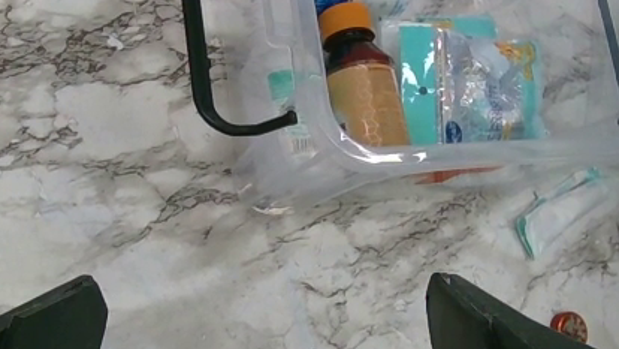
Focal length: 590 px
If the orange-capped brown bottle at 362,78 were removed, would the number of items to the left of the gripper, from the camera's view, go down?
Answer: no
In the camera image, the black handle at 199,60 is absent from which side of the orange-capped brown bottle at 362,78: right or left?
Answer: right
